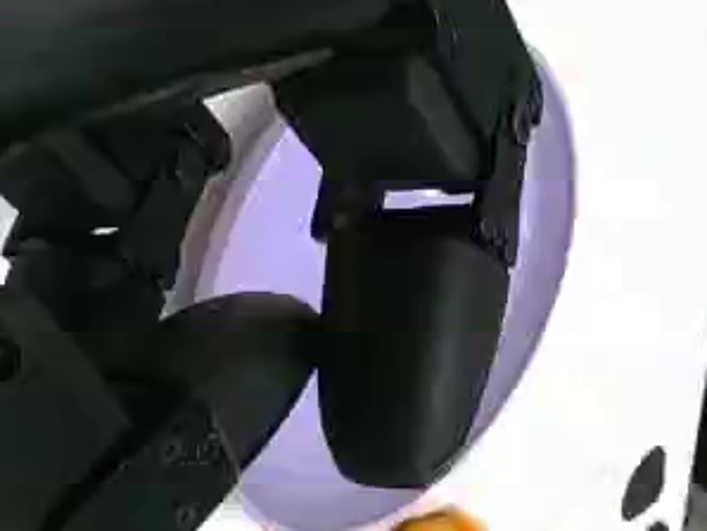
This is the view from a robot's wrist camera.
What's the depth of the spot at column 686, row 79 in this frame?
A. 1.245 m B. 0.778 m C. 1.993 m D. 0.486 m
D
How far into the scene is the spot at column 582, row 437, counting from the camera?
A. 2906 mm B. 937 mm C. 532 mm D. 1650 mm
C
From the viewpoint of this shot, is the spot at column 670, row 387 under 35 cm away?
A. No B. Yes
A
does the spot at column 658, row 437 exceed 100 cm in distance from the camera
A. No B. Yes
A
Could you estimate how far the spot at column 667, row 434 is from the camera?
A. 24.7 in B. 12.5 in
A
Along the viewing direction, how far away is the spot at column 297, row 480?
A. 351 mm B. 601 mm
A
